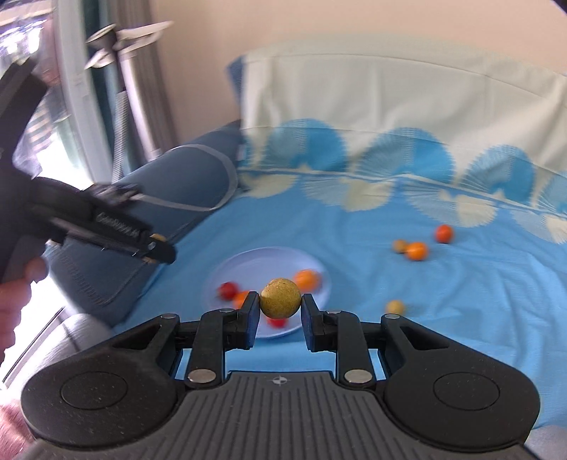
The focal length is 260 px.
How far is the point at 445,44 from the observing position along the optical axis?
1.449 ft

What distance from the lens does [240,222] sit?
23.78 inches

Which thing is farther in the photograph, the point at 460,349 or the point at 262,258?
the point at 262,258

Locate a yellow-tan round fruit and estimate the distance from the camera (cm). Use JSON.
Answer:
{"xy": [281, 296], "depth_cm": 12.0}

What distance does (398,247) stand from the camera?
45.4cm

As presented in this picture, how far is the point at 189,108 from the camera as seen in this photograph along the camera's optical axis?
0.99 metres

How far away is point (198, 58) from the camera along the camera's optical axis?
833 mm

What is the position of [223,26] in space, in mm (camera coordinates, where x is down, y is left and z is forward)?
(-764, 208, 717)

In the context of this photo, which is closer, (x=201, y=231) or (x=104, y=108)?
(x=201, y=231)

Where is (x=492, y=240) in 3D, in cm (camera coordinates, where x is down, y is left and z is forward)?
(0.7, -44.5, 42.9)

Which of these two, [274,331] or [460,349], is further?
[274,331]

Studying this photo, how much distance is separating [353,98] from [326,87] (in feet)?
0.25

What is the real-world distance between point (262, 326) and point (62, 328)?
308 millimetres

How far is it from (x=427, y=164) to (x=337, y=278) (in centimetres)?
40.5

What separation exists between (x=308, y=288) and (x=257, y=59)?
0.66m

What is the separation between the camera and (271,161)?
74.2 centimetres

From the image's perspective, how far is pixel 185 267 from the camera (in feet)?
1.62

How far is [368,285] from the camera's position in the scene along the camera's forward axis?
0.41 meters
